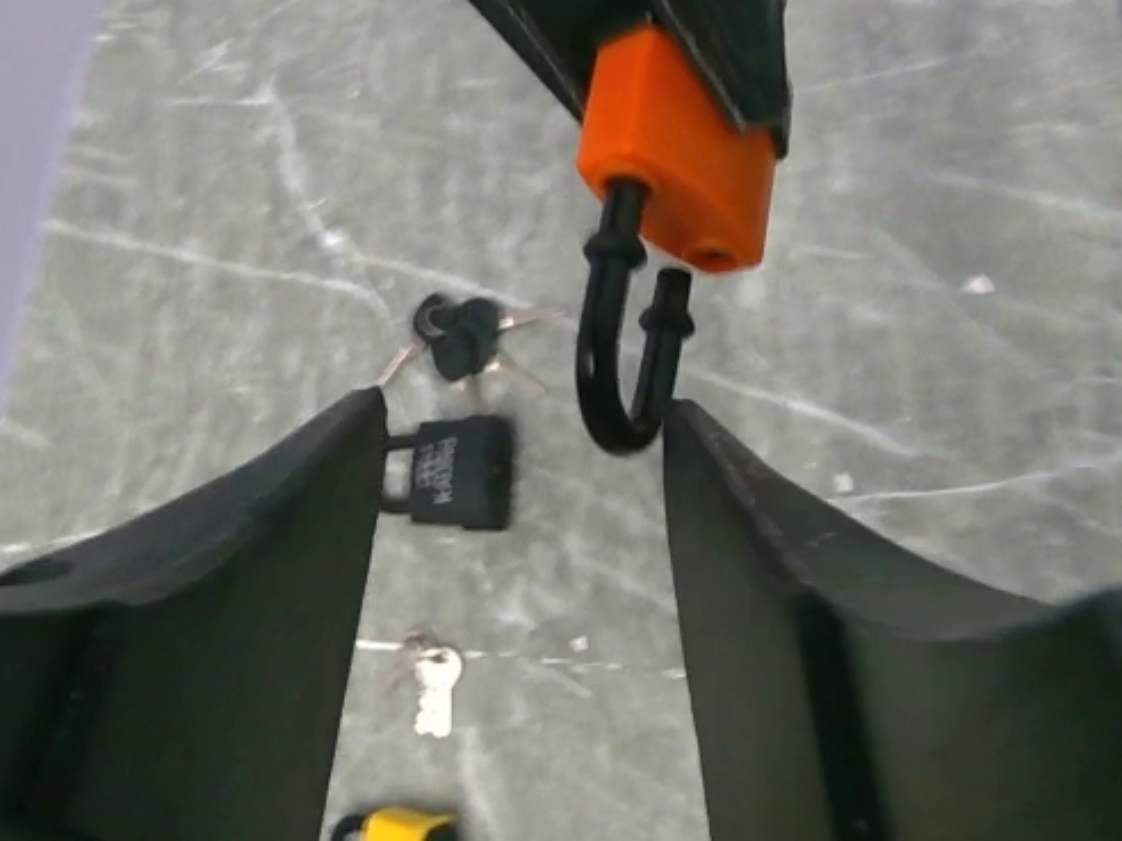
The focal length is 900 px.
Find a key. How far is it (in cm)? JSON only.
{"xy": [438, 671], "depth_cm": 43.8}
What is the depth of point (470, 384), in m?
0.481
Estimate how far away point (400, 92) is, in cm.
56.6
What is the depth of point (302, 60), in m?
0.610
